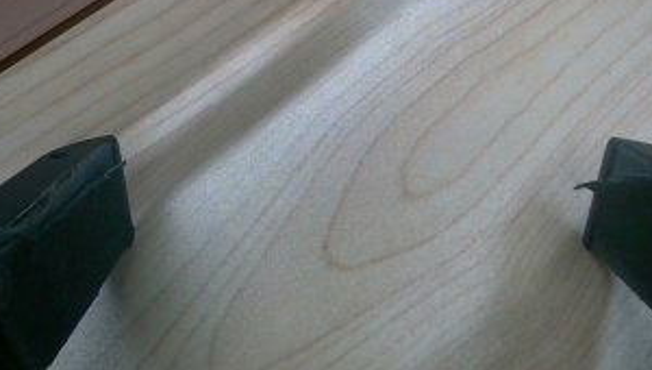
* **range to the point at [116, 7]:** 0.12 meters.
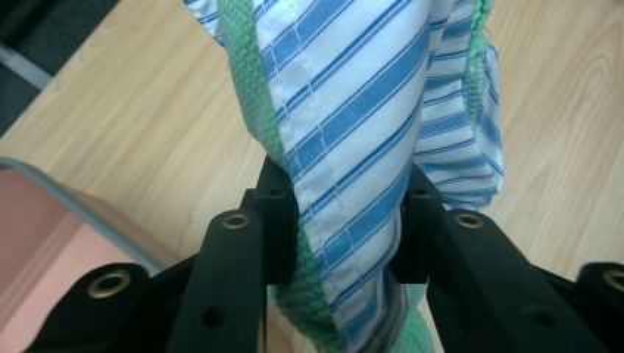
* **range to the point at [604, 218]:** 0.24 meters.
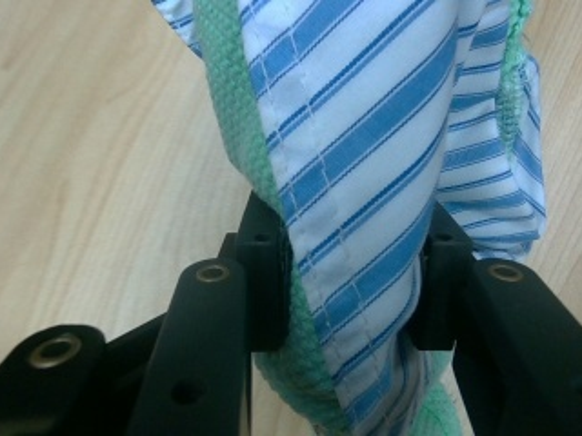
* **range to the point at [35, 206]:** 0.20 meters.
